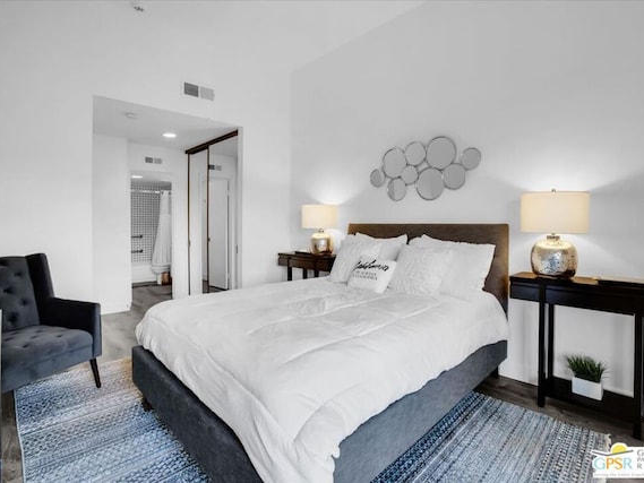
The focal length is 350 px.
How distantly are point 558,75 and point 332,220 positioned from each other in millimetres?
2482

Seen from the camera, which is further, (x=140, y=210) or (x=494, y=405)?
(x=140, y=210)

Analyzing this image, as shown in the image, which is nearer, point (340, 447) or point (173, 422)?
point (340, 447)

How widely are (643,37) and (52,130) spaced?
454 centimetres

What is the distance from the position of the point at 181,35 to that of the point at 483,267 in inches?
151

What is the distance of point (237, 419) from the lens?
1324 mm

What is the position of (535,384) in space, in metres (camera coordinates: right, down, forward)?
(1.69, 1.12, 2.67)

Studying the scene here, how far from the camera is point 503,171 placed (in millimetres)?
2811

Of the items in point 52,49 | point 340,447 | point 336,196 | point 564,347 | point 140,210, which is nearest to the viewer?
point 340,447

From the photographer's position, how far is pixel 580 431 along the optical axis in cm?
202

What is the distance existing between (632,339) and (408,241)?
69.9 inches

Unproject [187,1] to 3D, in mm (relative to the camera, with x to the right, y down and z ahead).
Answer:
(-1244, -2225, 3253)

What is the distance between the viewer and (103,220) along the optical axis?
485cm

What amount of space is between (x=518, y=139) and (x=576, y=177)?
0.52 meters

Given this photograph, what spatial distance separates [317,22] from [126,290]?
4.32 m

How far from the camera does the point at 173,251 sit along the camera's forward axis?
565 cm

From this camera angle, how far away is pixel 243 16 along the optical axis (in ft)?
11.4

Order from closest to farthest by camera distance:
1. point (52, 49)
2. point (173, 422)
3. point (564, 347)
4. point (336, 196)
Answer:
point (173, 422), point (564, 347), point (52, 49), point (336, 196)

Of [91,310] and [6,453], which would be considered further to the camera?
[91,310]

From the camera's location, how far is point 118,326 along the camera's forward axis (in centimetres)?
426

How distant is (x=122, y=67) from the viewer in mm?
3430

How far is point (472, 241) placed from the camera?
292 cm

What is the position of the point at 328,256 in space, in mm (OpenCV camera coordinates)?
(84, 173, 4042)
